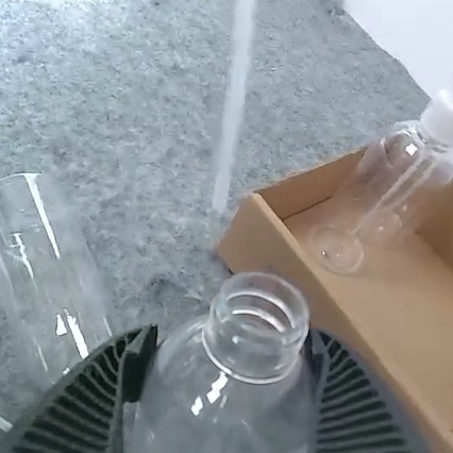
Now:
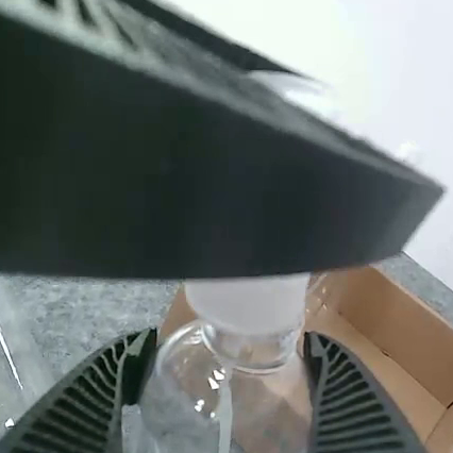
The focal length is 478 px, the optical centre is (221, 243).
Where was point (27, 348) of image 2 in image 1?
[78, 248]
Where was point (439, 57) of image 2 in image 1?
out of view
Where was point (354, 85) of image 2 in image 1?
out of view
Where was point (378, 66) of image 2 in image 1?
out of view
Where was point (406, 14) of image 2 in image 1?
out of view
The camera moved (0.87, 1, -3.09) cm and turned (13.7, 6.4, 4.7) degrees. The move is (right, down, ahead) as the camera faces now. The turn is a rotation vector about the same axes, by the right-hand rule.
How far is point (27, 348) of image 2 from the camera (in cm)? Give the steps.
Match in image 1: (78, 248)
Lens distortion: small
Corrected for the turn = (78, 248) rotated by (-13.7, -6.4, -4.7) degrees = (17, 383)
Shift in y = 383 - 348 = 35 px
Pixels from centre = 383 - 243 = 140 px
Depth = (focal length * move down - pixels from centre * move ahead) / shift = (478 * 1 - 140 * (-3.09)) / 35 = (478 - (-432.6)) / 35 = 910.6 / 35 = 26.0 cm
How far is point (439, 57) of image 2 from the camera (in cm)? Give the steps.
Match in image 1: out of view, so can't triangulate
Depth: about 43.3 cm
